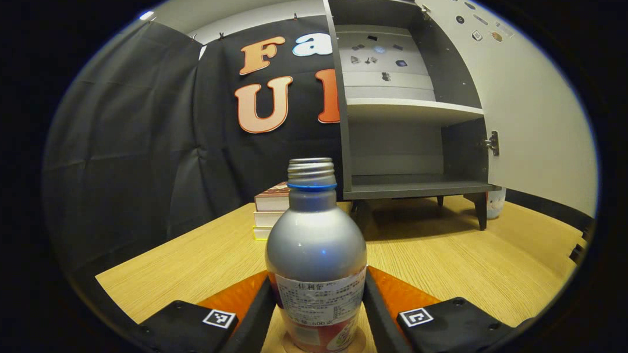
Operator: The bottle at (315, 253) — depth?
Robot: 8.5 cm
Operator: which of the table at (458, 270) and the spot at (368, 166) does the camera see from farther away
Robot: The spot at (368, 166)
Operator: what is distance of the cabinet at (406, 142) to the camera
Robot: 56.0 cm
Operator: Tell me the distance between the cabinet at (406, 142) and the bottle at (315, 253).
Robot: 59.2 cm
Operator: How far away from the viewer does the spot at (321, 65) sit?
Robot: 72.8 cm
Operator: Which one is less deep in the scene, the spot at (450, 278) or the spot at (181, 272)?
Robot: The spot at (450, 278)
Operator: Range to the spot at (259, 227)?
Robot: 41.8 cm
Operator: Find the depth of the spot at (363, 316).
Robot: 15.6 cm
